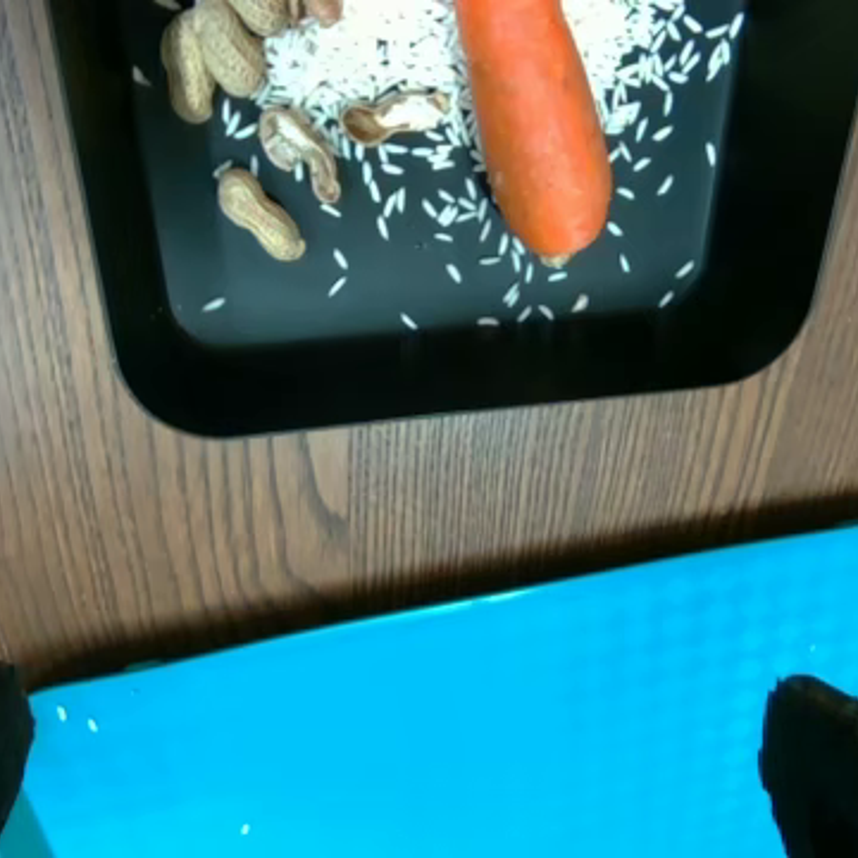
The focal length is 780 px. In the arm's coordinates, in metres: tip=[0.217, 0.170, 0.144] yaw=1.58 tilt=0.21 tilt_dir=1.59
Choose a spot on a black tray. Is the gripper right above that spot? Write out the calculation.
Black tray: at (303, 358)
Going straight down, the gripper lands at: (290, 325)
Offset right in the picture ≈ 0.003 m
Offset up in the picture ≈ -0.009 m
Picture right, in the arm's axes = (cos(yaw), sin(yaw)) = (cos(1.58), sin(1.58)) = (-0.009, 1.000)
Picture up, in the arm's axes = (-sin(yaw), cos(yaw)) = (-1.000, -0.009)
Move = offset right × picture right + offset up × picture up = 0.003 × (-0.009, 1.000) + (-0.009) × (-1.000, -0.009) = (0.009, 0.003) m
New position = tip + move = (0.217, 0.170) + (0.009, 0.003) = (0.226, 0.173) m
Distance to move = √(0.009² + 0.003²) = 0.009 m
Lined up (within 0.02 m)? 0.009 < 0.02, so yes
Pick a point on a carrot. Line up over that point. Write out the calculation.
Carrot: at (535, 108)
Going straight down, the gripper lands at: (290, 325)
Offset right in the picture ≈ 0.060 m
Offset up in the picture ≈ 0.061 m
Picture right, in the arm's axes = (cos(yaw), sin(yaw)) = (cos(1.58), sin(1.58)) = (-0.009, 1.000)
Picture up, in the arm's axes = (-sin(yaw), cos(yaw)) = (-1.000, -0.009)
Move = offset right × picture right + offset up × picture up = 0.060 × (-0.009, 1.000) + 0.061 × (-1.000, -0.009) = (-0.062, 0.059) m
New position = tip + move = (0.217, 0.170) + (-0.062, 0.059) = (0.155, 0.229) m
Distance to move = √((-0.062)² + 0.059²) = 0.086 m
Lined up before moving (within 0.02 m)? 0.086 ≥ 0.02, so no
